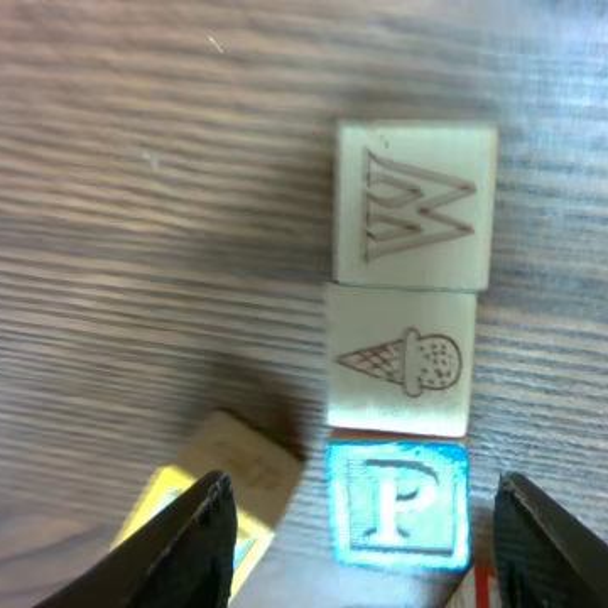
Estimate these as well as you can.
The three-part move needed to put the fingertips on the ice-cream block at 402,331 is 0.008 meters right, 0.021 meters up and 0.024 meters forward.
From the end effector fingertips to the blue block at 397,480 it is 0.021 meters.
